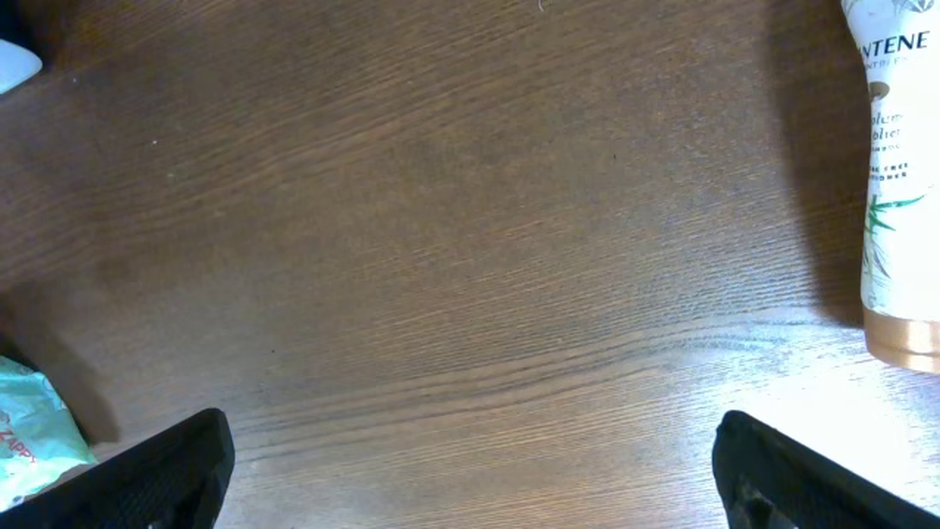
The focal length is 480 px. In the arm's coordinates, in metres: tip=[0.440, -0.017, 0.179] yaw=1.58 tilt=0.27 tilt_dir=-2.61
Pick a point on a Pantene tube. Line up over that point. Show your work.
Pantene tube: pixel (896, 24)
Going straight down, the gripper lands at: (511, 263)
Error right in the picture ≈ 0.151 m
Error up in the picture ≈ 0.110 m
Picture right, in the arm's axes = (cos(yaw), sin(yaw)) = (cos(1.58), sin(1.58)) = (-0.009, 1.000)
Picture up, in the arm's axes = (-sin(yaw), cos(yaw)) = (-1.000, -0.009)
Move = error right × picture right + error up × picture up = 0.151 × (-0.009, 1.000) + 0.110 × (-1.000, -0.009) = (-0.111, 0.150) m
Target = tip + move = (0.440, -0.017) + (-0.111, 0.150) = (0.329, 0.133) m
Distance to move = √((-0.111)² + 0.150²) = 0.187 m
Lined up to begin with (within 0.02 m)? 0.187 ≥ 0.02, so no
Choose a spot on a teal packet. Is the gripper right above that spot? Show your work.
Teal packet: pixel (44, 447)
Going straight down, the gripper lands at: (511, 263)
Error right in the picture ≈ -0.312 m
Error up in the picture ≈ -0.134 m
Picture right, in the arm's axes = (cos(yaw), sin(yaw)) = (cos(1.58), sin(1.58)) = (-0.009, 1.000)
Picture up, in the arm's axes = (-sin(yaw), cos(yaw)) = (-1.000, -0.009)
Move = error right × picture right + error up × picture up = -0.312 × (-0.009, 1.000) + (-0.134) × (-1.000, -0.009) = (0.137, -0.311) m
Target = tip + move = (0.440, -0.017) + (0.137, -0.311) = (0.577, -0.328) m
Distance to move = √(0.137² + (-0.311)²) = 0.340 m
Lined up (within 0.02 m)? 0.340 ≥ 0.02, so no
